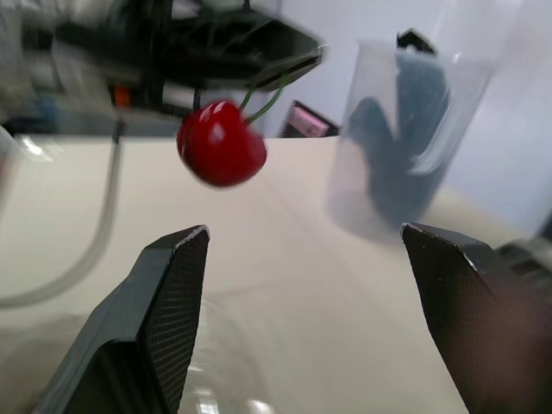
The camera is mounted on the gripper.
Can you tell me which is farther away, the red cherry at (x=222, y=144) or the point at (x=314, y=260)?
1) the point at (x=314, y=260)
2) the red cherry at (x=222, y=144)

1

Distance of the point at (x=452, y=122) from the lens?
1) 61.9 centimeters
2) 39.8 centimeters
3) 25.6 centimeters

2

Please tell me the depth of the point at (x=47, y=72) as seen from the camera.
1) 11.0 centimeters
2) 18.4 centimeters

2

Work out how far the red cherry at (x=222, y=144) is from the point at (x=372, y=70).
1) 169.6 centimeters
2) 37.1 centimeters
3) 79.4 centimeters
4) 17.4 centimeters

2

